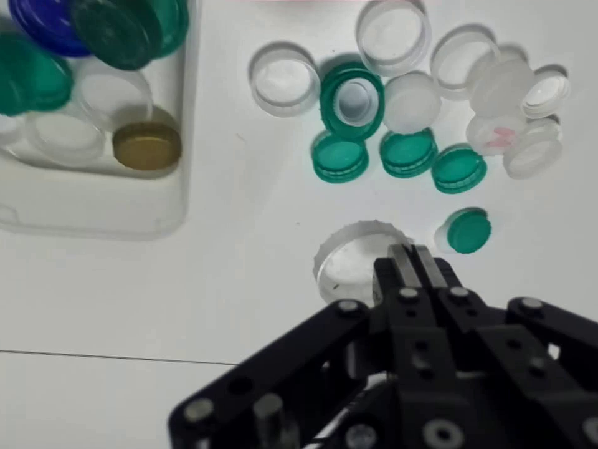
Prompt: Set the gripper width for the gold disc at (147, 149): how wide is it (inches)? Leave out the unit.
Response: 1.5

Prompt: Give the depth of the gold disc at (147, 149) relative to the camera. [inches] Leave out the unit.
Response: 10.0

